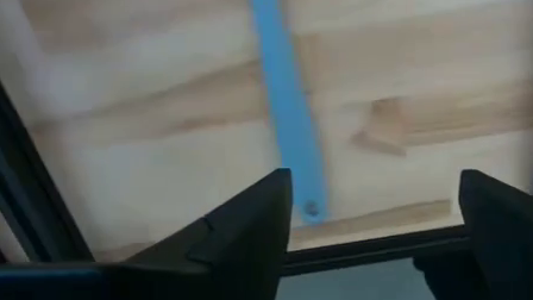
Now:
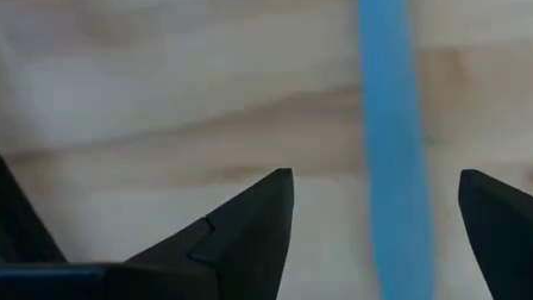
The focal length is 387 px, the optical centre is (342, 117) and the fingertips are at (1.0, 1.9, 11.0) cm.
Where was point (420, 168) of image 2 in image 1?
[303, 110]
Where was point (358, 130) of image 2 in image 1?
[261, 88]
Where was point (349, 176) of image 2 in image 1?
[258, 120]
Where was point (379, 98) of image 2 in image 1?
[271, 66]
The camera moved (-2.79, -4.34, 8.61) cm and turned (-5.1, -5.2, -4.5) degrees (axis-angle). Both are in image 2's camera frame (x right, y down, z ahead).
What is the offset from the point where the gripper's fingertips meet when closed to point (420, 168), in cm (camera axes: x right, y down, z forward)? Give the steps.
Match in image 1: (303, 110)
Lens distortion: small
Corrected for the turn = (303, 110) rotated by (5.1, 5.2, 4.5) degrees = (340, 74)
Parallax in y = 74 - 168 = -94 px
Pixels from centre = 74 - 117 = -43 px
Depth = (focal length * move down - pixels from centre * move ahead) / parallax = (387 * (-4.34) - (-43) * 8.61) / (-94) = (-1679.58 - (-370.23)) / (-94) = -1309.35 / (-94) = 13.9 cm
Right of the camera = (x - centre x) * depth / focal length = (420 - 342) * 13.9 / 387 = 2.8 cm
Down from the camera = (y - centre y) * depth / focal length = (168 - 117) * 13.9 / 387 = 1.8 cm
From the fingertips = (right, down, depth) - fingertips = (2.8, 1.8, 13.9) - (1.0, 1.9, 11.0) = (1.8, -0.1, 2.9) cm
Would closing now pinch that exact spot? no
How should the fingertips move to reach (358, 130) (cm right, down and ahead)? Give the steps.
Match in image 1: (261, 88)
Lens distortion: small
Corrected for the turn = (261, 88) rotated by (5.1, 5.2, 4.5) degrees = (300, 49)
Parallax in y = 49 - 130 = -81 px
Pixels from centre = 49 - 117 = -68 px
Depth = (focal length * move down - pixels from centre * move ahead) / parallax = (387 * (-4.34) - (-68) * 8.61) / (-81) = (-1679.58 - (-585.48)) / (-81) = -1094.1 / (-81) = 13.5 cm
Right of the camera = (x - centre x) * depth / focal length = (358 - 342) * 13.5 / 387 = 0.6 cm
Down from the camera = (y - centre y) * depth / focal length = (130 - 117) * 13.5 / 387 = 0.5 cm
From the fingertips = (right, down, depth) - fingertips = (0.6, 0.5, 13.5) - (1.0, 1.9, 11.0) = (-0.4, -1.4, 2.5) cm
Would closing now pinch that exact spot? no
